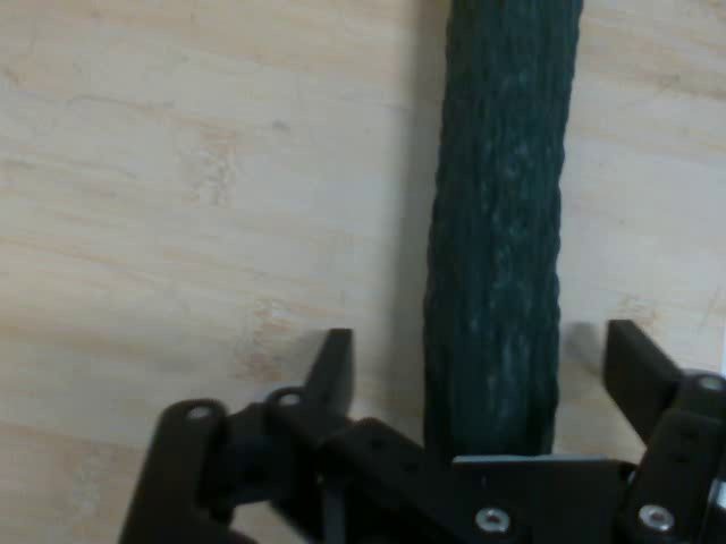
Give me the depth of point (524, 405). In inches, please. Approx. 6.4 inches
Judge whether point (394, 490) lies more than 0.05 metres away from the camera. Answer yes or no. Yes
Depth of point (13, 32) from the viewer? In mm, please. Approx. 202 millimetres
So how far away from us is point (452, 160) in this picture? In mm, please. Approx. 172 millimetres
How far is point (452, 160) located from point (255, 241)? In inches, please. Approx. 2.4 inches
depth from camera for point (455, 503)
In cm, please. Approx. 9.8 centimetres
